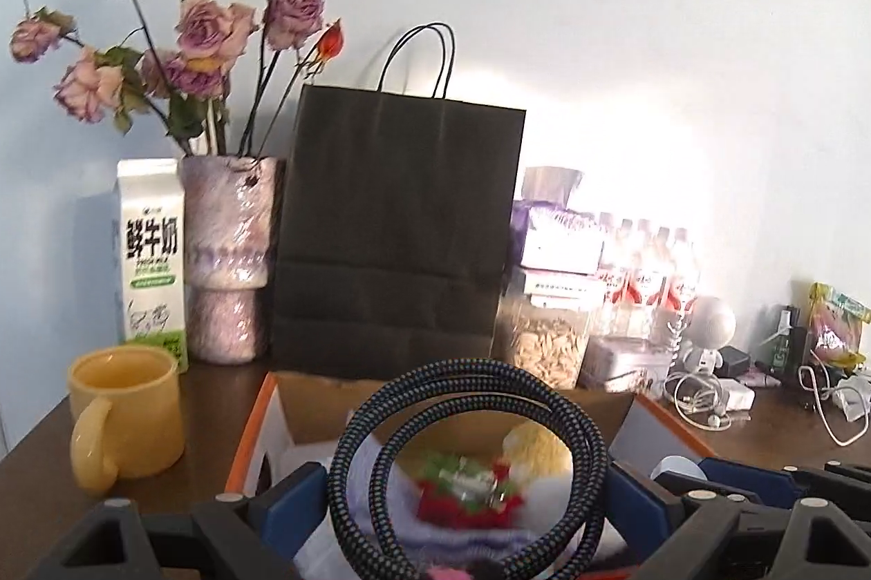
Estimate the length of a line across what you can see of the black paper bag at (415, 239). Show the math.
True span ≈ 25.1 cm
Opposite edges: (281, 222), (506, 252)
Span in pixels = sqrt((506 - 281)^2 + (252 - 222)^2) = 227 px
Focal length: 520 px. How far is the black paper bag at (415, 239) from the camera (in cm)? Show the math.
Distance from the camera = focal length * true span / span in pixels = 520 * 25.1 / 227 = 57.5 cm
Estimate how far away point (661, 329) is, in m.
0.73
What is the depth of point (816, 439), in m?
0.58
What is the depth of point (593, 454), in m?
0.14
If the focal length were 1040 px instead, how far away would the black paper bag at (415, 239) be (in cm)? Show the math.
Distance from the camera = focal length * true span / span in pixels = 1040 * 25.1 / 227 = 115.0 cm
